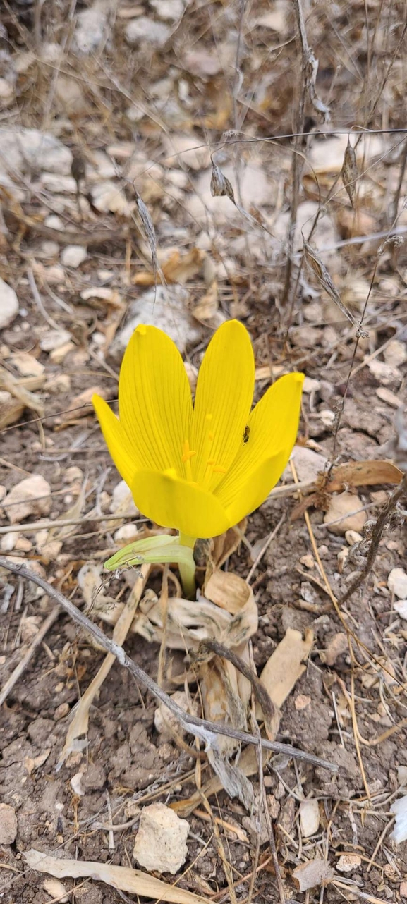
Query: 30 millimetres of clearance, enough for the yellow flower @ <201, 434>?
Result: No
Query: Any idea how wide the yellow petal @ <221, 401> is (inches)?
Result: 0.5 inches
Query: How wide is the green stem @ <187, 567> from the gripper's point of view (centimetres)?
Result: 0.4 centimetres
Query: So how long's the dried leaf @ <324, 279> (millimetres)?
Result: 24 millimetres
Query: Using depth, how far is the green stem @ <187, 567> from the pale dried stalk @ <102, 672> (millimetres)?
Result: 33 millimetres
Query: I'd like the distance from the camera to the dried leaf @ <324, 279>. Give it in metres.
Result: 0.200 metres
